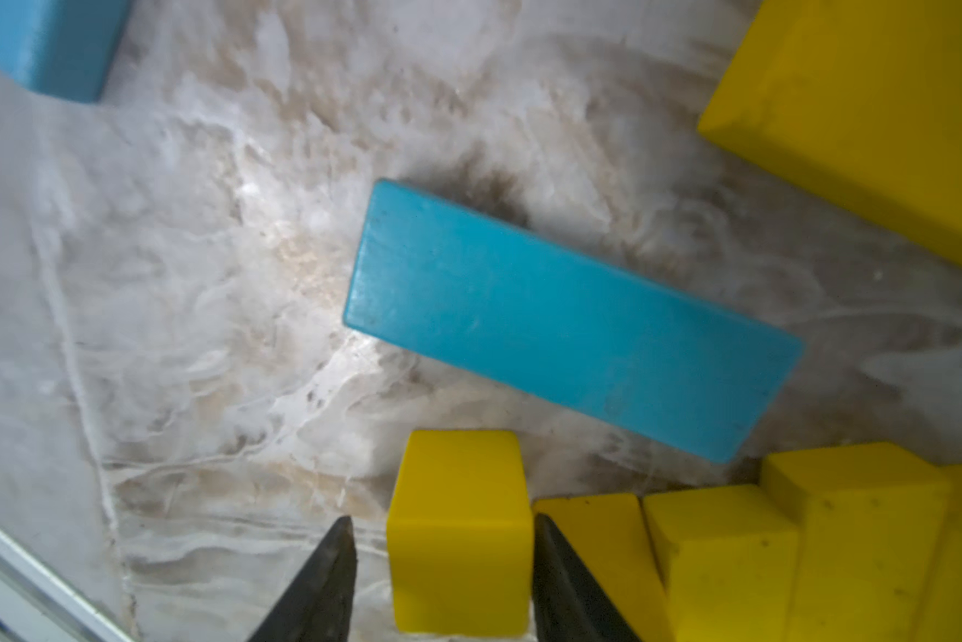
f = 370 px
Query: How much lateral travel brings the tool tip in line with the yellow block @ (460, 539)? [m]
Result: Looks like 0.003 m right.
